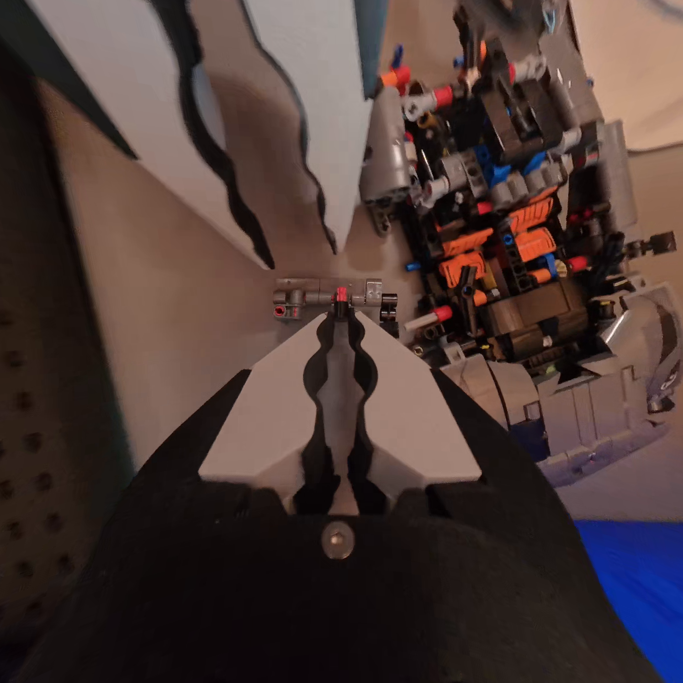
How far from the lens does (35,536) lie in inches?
5.94

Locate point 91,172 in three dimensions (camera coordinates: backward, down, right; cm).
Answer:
(-17.3, -10.2, -15.1)

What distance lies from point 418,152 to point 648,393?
174 mm

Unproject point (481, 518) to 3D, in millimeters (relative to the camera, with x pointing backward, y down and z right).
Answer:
(-56, 35, 28)

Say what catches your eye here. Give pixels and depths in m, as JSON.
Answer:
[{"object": "tan table", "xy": [185, 289], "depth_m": 0.176}, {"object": "small black-and-red pin", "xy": [340, 300], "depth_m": 0.140}]

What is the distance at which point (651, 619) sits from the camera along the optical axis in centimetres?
10.4

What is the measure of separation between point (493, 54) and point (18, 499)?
316mm

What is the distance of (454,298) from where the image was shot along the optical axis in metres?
0.157

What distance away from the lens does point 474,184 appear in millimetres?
133

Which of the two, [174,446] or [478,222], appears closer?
[174,446]

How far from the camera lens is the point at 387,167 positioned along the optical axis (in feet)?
0.438

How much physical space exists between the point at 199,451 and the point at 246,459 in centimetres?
1.2

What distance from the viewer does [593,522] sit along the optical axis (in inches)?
7.02

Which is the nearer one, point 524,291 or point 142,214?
point 524,291

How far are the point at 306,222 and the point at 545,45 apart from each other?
14.4cm

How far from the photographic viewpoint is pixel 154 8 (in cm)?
6.6

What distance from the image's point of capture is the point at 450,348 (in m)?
0.141

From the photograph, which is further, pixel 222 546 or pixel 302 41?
pixel 302 41
